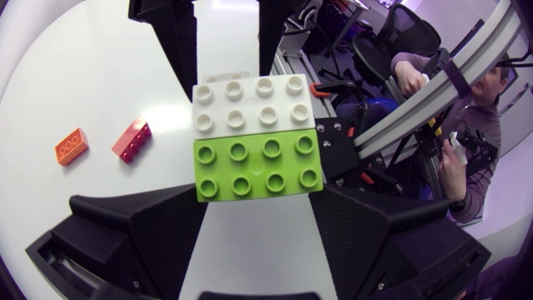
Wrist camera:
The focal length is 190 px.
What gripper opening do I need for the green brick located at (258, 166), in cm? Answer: 3.3 centimetres
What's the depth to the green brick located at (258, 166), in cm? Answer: 9.7 centimetres
